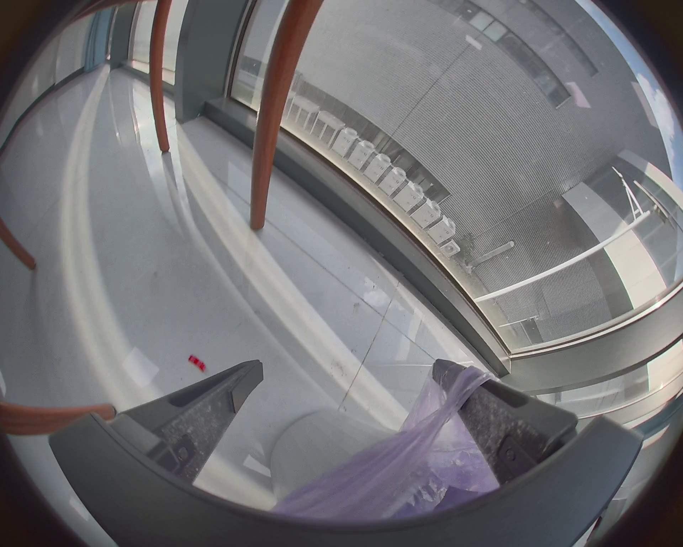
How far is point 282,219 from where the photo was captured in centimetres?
38.9

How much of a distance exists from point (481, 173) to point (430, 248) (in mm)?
271

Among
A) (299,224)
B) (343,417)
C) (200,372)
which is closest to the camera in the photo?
(200,372)

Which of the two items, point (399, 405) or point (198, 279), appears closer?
point (198, 279)

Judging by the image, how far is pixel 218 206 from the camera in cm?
32.6

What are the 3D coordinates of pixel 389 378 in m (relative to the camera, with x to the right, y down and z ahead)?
(0.106, 0.236, 0.383)

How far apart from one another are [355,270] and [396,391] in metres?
0.305

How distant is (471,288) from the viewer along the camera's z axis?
52.1 cm

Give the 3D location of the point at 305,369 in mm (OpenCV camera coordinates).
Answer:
(-67, 167, 302)

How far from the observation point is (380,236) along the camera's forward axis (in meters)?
0.451

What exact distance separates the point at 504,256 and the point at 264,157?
600mm

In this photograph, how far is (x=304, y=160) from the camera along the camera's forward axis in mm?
418

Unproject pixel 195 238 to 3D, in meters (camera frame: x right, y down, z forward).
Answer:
(-0.275, -0.069, 0.284)

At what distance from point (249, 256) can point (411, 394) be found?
48.6 centimetres

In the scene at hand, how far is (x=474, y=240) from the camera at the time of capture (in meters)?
0.441

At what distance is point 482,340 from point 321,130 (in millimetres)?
900

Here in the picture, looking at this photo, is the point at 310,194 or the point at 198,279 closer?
the point at 198,279

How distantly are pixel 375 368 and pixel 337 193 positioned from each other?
1.348 ft

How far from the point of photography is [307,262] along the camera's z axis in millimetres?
380

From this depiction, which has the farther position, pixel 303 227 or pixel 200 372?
pixel 303 227

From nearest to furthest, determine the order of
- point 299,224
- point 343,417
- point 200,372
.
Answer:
point 200,372 → point 343,417 → point 299,224

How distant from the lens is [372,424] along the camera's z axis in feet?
1.048

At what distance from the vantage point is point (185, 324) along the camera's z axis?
0.231m
